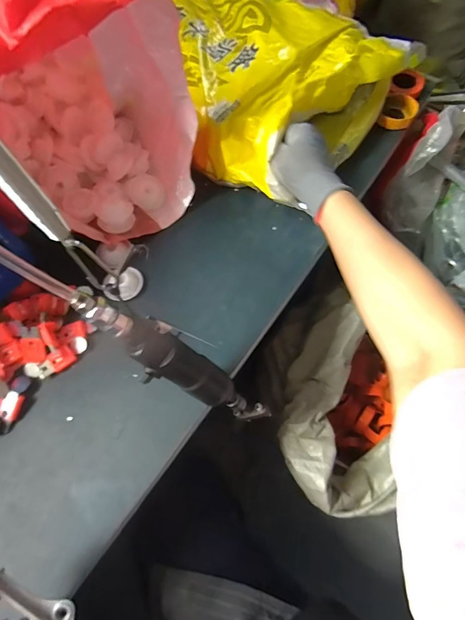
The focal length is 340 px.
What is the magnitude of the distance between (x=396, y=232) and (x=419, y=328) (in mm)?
486

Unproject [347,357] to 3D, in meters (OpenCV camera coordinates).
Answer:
(0.189, 0.078, 0.554)

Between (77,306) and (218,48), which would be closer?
(77,306)

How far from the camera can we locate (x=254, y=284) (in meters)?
0.438

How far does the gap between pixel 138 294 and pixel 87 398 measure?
0.141m

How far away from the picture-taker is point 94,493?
0.352 metres

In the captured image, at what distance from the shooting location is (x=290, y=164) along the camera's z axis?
1.238 feet

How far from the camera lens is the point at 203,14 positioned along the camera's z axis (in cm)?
54.7

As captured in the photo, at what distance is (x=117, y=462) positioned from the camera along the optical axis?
365 mm

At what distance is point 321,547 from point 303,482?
9.55 inches

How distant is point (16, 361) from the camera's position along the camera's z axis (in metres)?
0.404

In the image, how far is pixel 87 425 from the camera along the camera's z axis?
0.381 meters

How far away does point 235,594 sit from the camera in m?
0.415

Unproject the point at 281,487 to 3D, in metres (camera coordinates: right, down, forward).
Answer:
(0.110, 0.400, 0.756)

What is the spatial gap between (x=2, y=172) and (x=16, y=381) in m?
0.320

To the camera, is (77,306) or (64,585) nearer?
(77,306)

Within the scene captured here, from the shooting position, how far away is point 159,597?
42.8cm

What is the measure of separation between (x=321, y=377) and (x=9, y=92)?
61.2 cm

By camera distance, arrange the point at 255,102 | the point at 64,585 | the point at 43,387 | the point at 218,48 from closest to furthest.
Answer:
1. the point at 64,585
2. the point at 43,387
3. the point at 255,102
4. the point at 218,48

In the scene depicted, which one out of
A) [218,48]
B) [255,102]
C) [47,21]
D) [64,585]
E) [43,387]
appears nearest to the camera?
[47,21]

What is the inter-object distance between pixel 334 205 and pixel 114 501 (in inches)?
14.90

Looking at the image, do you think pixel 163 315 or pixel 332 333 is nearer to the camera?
pixel 163 315

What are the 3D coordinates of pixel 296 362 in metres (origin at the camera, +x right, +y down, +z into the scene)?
(0.112, 0.092, 0.589)
